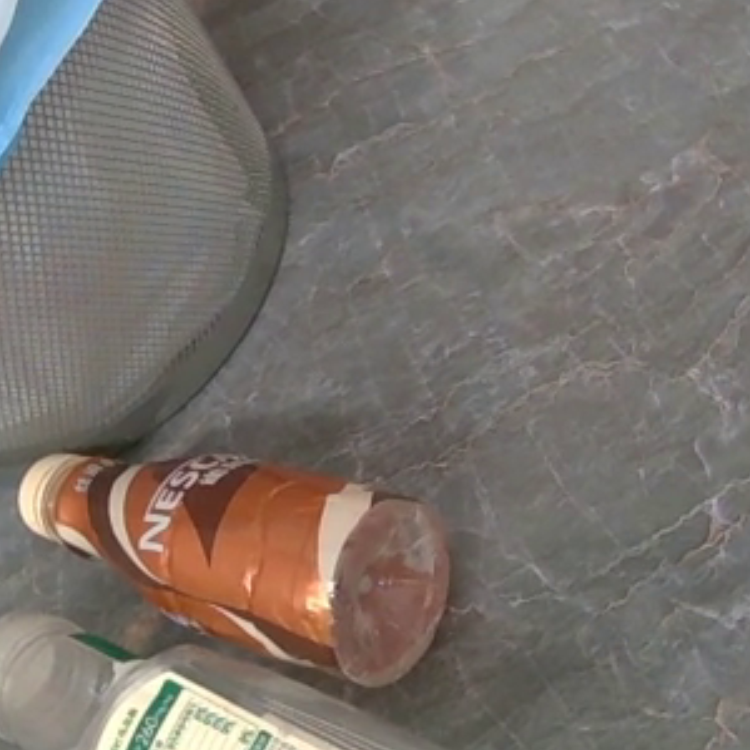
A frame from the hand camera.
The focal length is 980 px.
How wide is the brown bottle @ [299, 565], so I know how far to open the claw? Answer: Around 5.0 cm.
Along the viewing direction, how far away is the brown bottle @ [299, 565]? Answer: Around 25.7 cm.
